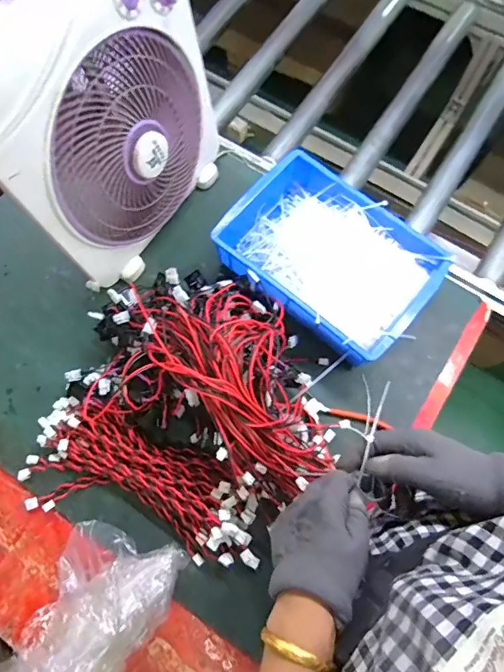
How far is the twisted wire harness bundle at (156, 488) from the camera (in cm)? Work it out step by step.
Edge pixels: (18, 480), (258, 559)
Physical size ≈ 34.0 cm
Size in pixels = √((258 - 18)² + (559 - 480)²) = 253 px
Focal length ≈ 430 px
Distance from the camera = focal length × physical size / size in pixels = 430 × 34.0 / 253 = 57.8 cm
